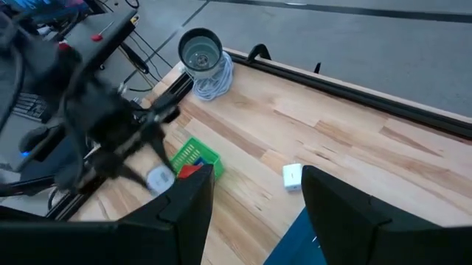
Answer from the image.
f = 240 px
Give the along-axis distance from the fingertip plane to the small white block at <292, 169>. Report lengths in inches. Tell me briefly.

12.5 in.

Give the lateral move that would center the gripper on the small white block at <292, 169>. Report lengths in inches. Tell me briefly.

Something like 3.9 in to the right.

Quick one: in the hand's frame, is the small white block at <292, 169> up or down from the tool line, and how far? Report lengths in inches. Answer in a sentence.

Go 6.9 in down.

